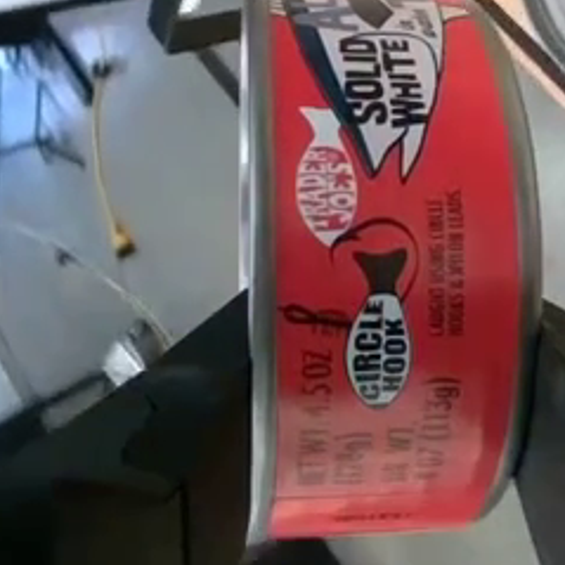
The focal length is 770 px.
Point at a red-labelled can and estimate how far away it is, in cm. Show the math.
Position in the image: (391, 211)
Endpoints: (242, 261), (540, 261)
Apparent size = 540 - 242 = 298 px
True size ~ 3.6 cm
Depth = focal length * true size / apparent size = 770 * 3.6 / 298 = 9.3 cm
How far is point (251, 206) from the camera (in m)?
0.09
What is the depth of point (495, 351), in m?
0.09
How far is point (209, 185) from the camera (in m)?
2.29
